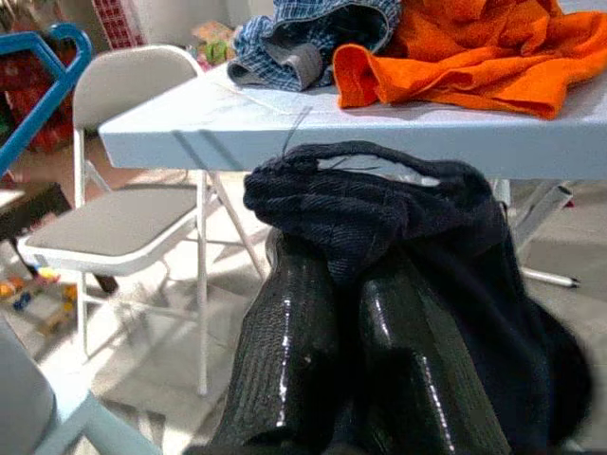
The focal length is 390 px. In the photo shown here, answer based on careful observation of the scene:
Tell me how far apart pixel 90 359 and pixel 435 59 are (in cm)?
119.7

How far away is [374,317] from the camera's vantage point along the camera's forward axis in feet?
0.203

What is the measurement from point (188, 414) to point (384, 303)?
1.025m

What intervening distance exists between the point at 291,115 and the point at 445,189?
0.840 feet

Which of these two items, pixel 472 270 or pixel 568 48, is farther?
pixel 568 48

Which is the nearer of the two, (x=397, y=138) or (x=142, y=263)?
(x=397, y=138)

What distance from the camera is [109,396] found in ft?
3.303

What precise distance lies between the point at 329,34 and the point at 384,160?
1.046ft

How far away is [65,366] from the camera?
3.687 ft

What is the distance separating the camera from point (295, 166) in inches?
2.95

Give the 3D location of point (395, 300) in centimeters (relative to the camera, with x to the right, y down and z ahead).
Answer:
(1.5, 1.2, 6.3)

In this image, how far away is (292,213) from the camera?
2.87 inches

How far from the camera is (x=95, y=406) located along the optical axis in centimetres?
69.1

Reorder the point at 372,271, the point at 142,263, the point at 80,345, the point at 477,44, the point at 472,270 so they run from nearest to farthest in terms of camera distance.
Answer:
the point at 372,271, the point at 472,270, the point at 477,44, the point at 142,263, the point at 80,345

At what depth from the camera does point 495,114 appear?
26.9 cm

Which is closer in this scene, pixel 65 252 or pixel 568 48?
pixel 568 48

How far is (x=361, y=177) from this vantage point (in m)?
0.075

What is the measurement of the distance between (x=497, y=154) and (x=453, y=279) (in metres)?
0.203

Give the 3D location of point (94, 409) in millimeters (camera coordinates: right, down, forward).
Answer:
(-372, 327, 685)

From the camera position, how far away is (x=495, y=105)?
273mm

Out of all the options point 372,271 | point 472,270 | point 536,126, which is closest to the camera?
point 372,271

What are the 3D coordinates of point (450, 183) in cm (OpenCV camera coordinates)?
(3.5, -1.0, 9.2)

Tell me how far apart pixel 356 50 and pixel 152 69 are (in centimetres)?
78.1
